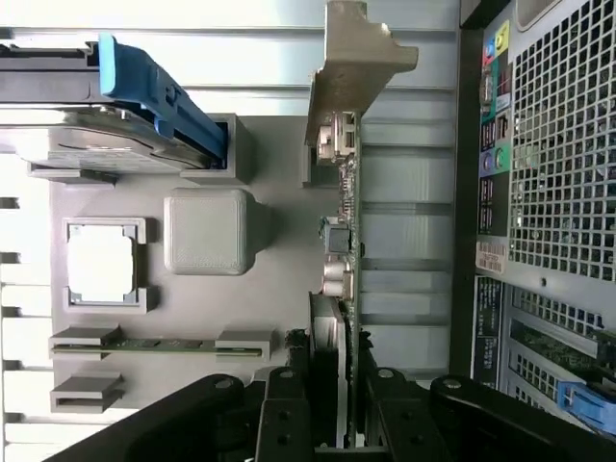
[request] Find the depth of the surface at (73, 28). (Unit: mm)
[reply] The surface at (73, 28) appears at a camera distance of 269 mm.
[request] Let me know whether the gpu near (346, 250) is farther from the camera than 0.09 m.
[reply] yes
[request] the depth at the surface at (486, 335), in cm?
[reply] From where the picture was taken, the surface at (486, 335) is about 25.4 cm away.
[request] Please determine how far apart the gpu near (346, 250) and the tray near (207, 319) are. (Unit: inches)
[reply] Going straight from the gpu near (346, 250) to the tray near (207, 319) covers 6.4 in.
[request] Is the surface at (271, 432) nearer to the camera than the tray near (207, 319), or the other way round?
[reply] Comparing how far the tray near (207, 319) and the surface at (271, 432) are from the camera, the nearer is the surface at (271, 432).
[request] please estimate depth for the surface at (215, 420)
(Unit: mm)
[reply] The z-distance from the camera to the surface at (215, 420) is 93 mm.
